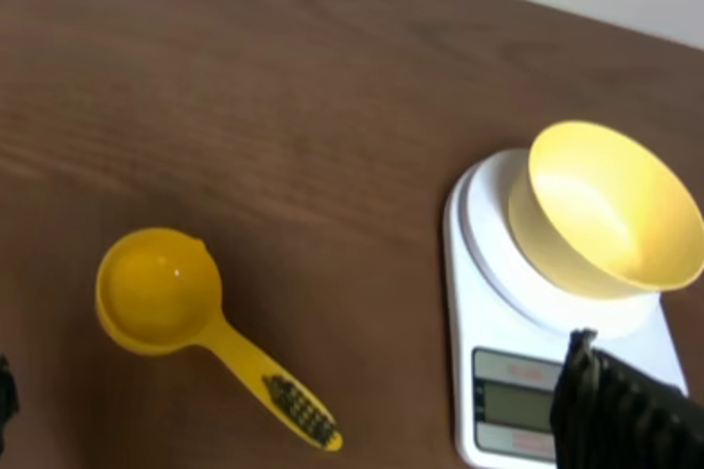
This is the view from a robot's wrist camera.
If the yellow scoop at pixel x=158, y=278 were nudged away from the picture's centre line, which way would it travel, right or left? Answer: Left
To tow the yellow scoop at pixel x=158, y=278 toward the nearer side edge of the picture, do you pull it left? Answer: Yes
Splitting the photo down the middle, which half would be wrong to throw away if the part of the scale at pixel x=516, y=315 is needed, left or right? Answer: Right
